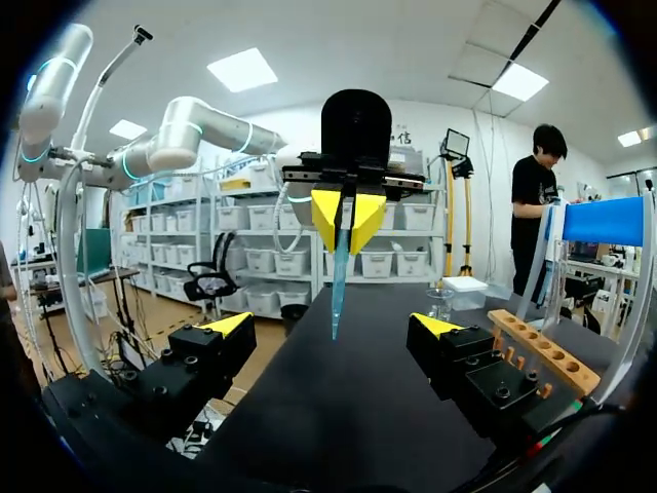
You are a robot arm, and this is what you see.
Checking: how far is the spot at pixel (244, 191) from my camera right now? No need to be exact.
2.02 meters
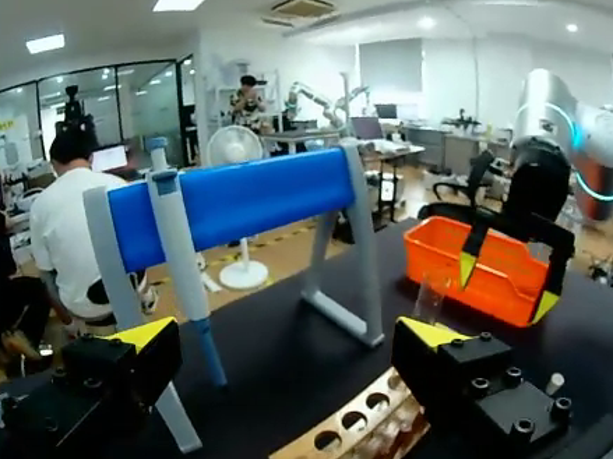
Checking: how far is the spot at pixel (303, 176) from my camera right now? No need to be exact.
0.31 meters
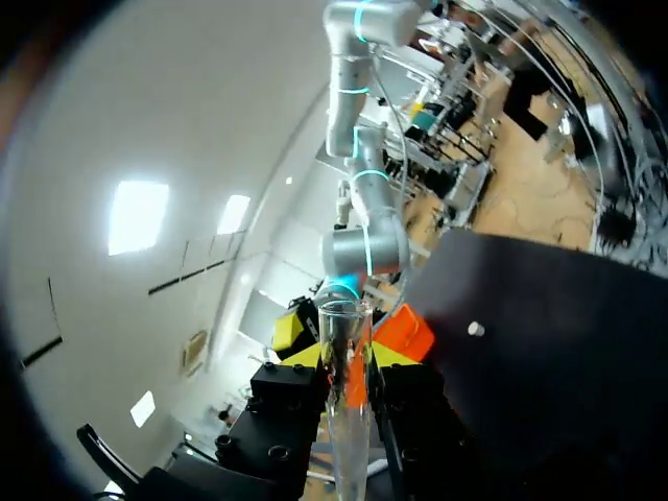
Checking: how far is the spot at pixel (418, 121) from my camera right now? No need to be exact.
2.05 meters
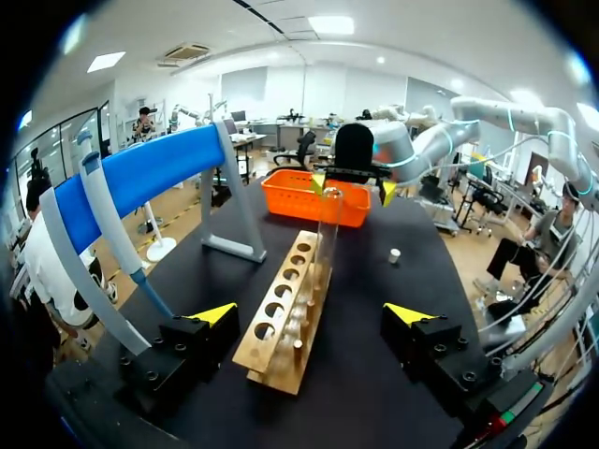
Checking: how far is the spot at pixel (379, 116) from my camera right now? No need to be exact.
1.50 meters
